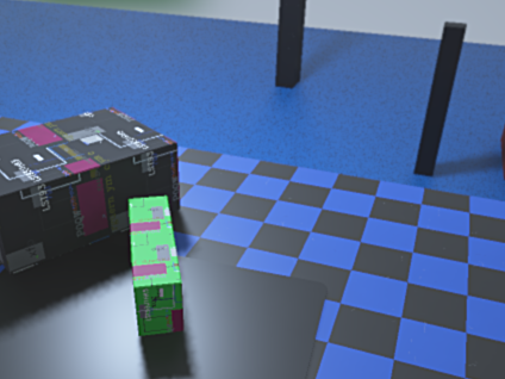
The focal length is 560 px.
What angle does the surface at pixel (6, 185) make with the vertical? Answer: Roughly 90 deg
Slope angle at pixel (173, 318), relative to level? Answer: Roughly 90 deg
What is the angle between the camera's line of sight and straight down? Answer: Roughly 62 deg
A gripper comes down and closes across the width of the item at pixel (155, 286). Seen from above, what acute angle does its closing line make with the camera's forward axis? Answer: Roughly 78 deg
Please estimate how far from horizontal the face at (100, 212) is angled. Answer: Roughly 90 deg
